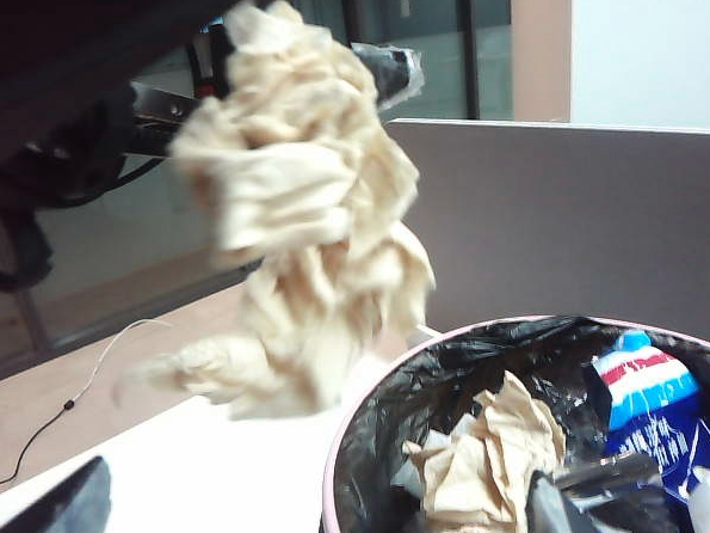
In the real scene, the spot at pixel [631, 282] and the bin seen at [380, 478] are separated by 391 millimeters, point to point.
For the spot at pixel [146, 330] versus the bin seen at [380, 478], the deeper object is the spot at pixel [146, 330].
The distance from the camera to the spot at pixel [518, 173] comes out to 607 millimeters.
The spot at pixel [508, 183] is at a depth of 622 millimeters.
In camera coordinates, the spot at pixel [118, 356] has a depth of 2534 millimeters.
